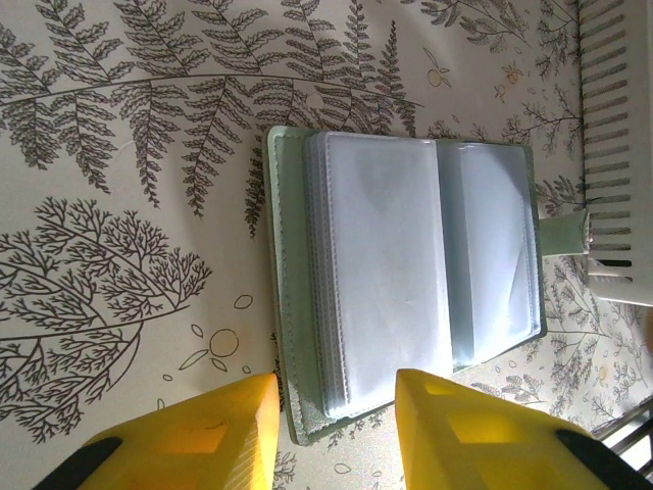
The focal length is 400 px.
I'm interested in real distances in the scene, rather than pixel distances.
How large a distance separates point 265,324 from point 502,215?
121 mm

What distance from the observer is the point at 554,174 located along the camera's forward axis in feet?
0.78

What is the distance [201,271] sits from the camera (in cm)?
11.9

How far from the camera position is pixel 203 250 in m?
0.12

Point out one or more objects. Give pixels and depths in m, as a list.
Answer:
- rack (617, 153): 0.236 m

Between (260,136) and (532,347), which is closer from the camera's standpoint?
(260,136)

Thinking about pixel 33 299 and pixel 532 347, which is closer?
pixel 33 299

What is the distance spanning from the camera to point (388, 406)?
0.15m

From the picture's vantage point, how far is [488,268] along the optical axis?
6.99 inches

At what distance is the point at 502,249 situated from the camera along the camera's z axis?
184mm

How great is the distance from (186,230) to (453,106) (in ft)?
0.45

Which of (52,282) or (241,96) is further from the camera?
(241,96)

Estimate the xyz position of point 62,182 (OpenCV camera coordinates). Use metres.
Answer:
(-0.068, -0.016, 0.101)

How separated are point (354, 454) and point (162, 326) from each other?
0.09 metres

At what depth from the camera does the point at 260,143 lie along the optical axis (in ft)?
0.43

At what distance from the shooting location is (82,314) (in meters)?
0.10

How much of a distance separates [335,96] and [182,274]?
0.09 meters

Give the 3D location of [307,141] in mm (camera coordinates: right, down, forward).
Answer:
(-7, -34, 129)
